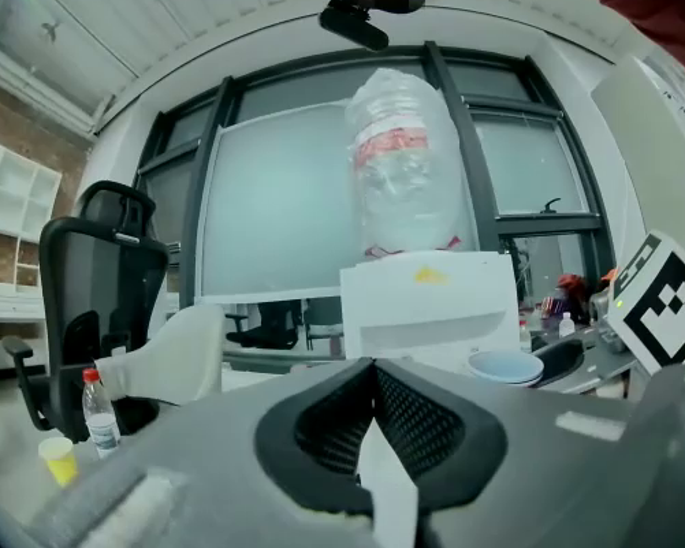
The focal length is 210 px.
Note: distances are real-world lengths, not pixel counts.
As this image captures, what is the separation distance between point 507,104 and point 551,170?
52.6 centimetres

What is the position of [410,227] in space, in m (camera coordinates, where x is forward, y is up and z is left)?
(0.358, 0.086, -0.125)

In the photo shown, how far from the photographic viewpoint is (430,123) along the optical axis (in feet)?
1.177

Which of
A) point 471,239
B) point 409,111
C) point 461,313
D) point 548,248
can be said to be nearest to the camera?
point 461,313

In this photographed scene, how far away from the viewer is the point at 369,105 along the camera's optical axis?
14.80 inches

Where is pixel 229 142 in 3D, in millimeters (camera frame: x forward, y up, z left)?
(1198, 887, 810)

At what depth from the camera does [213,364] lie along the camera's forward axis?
1.179 feet

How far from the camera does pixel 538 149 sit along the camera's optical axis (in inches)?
32.54

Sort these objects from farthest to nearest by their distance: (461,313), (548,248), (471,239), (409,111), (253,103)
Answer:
(253,103) > (548,248) > (471,239) > (409,111) > (461,313)

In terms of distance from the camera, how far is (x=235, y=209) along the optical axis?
3.781 ft

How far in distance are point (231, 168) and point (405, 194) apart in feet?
4.211

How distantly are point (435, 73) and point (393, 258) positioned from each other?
57.45 inches

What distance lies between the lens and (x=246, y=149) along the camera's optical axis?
1166mm

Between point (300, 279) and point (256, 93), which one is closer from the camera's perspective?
point (300, 279)

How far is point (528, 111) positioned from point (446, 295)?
165.5 centimetres

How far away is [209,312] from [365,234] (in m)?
0.410

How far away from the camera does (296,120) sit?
1.115 metres

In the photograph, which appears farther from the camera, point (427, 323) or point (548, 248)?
point (548, 248)

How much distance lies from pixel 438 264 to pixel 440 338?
12.6 centimetres

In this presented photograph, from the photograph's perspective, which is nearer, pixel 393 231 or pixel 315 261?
pixel 393 231

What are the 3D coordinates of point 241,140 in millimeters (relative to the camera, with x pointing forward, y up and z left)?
(1180, 885, 706)

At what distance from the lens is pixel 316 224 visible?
1061 mm

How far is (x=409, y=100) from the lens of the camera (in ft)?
1.170
